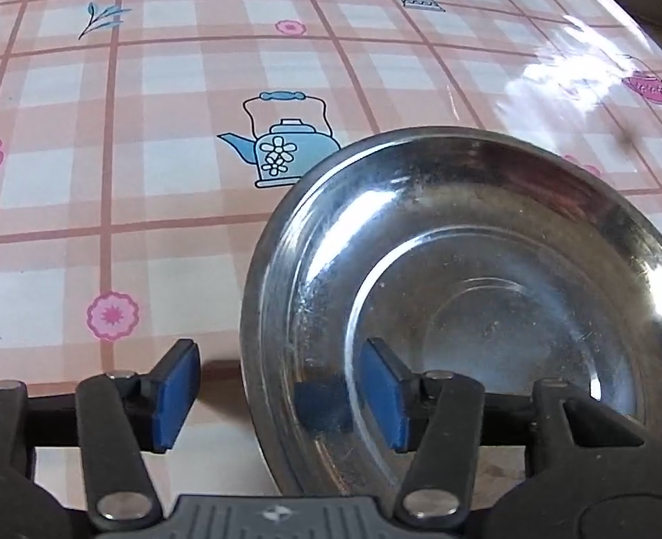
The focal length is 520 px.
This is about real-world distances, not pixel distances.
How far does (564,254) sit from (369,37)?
0.190m

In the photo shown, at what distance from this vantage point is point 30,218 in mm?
194

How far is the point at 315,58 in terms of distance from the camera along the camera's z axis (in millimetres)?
287

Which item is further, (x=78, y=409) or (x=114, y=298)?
(x=114, y=298)

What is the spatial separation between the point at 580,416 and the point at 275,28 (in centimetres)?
28.9

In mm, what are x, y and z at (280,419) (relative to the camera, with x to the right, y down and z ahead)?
(-13, 41, 137)

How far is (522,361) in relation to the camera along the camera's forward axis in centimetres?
19.3

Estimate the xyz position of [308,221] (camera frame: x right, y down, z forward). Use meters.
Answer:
(-0.008, -0.017, 0.180)

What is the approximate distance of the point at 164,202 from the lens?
213 millimetres

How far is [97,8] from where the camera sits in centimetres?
28.1

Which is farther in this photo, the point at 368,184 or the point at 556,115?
the point at 556,115

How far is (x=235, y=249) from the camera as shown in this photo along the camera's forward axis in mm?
207

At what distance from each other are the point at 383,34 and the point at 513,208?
6.65 inches

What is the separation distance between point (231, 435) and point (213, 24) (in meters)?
0.244

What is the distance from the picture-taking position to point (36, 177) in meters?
0.205

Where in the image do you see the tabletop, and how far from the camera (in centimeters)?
(144, 92), 24.6 centimeters

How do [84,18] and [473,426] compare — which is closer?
[473,426]

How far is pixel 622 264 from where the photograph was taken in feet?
0.696
